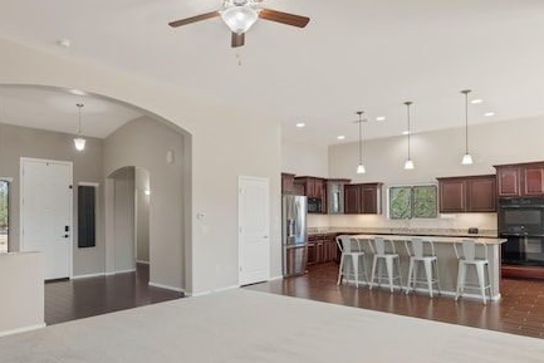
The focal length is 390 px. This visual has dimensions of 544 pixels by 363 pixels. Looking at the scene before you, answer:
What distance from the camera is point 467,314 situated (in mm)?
5240

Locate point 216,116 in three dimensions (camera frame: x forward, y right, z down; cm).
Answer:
(677, -97, -110)

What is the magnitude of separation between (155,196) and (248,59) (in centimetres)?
337

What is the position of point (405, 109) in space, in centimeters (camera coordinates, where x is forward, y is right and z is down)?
(770, 244, -130)

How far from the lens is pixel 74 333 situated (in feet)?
13.3

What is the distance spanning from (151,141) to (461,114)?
6.07m

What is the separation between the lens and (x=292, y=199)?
8.60m

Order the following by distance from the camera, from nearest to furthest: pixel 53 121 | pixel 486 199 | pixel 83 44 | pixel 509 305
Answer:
pixel 83 44
pixel 509 305
pixel 53 121
pixel 486 199

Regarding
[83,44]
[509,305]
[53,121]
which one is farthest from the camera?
[53,121]

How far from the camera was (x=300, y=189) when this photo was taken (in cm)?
1021

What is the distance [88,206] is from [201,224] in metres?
3.36

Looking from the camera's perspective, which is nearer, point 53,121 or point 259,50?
point 259,50

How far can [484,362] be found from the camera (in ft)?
11.5

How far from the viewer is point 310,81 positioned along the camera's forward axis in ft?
19.3

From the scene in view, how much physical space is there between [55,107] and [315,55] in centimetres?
461

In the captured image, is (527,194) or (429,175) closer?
(527,194)

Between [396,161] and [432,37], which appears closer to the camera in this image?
[432,37]

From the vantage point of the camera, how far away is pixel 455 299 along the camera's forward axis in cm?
617

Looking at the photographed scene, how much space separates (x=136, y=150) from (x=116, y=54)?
323 cm

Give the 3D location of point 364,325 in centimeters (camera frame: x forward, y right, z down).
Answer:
(459, 107, 170)

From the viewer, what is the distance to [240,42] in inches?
147

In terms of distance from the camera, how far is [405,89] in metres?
6.44

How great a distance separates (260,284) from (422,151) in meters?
5.44
